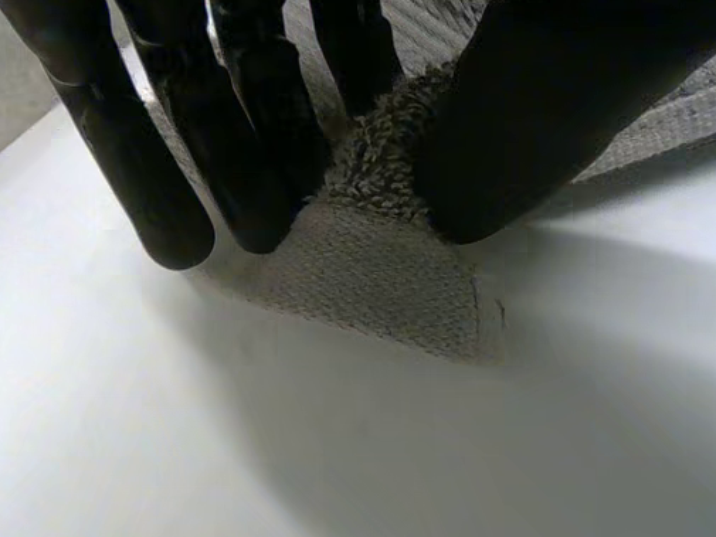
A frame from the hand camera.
Answer this for the image: the spot at pixel (x=60, y=482) closer to the camera than the spot at pixel (x=43, y=420)?
Yes
In three-dimensional space, how far apart are the spot at pixel (x=43, y=420) and the spot at pixel (x=60, y=482)? Round it.
About 3 cm
Would you say the spot at pixel (x=68, y=301) or the spot at pixel (x=6, y=475) is farther from the camera?
The spot at pixel (x=68, y=301)
How far away from the viewer does the spot at pixel (x=44, y=82) sit? Round it.
About 54 cm
